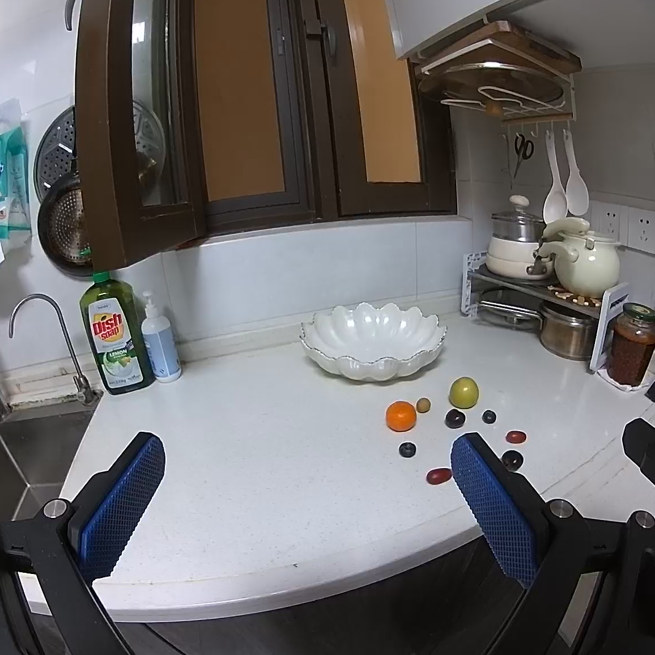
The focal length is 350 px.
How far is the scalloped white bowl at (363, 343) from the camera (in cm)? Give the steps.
True size ~ 27.3 cm
Edges: (301, 342), (442, 342)
Size in pixels = 442 - 301 = 141 px
Depth = focal length * true size / size in pixels = 350 * 27.3 / 141 = 67.8 cm
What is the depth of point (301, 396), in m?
0.591
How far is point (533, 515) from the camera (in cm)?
6.4
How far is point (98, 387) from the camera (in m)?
0.658
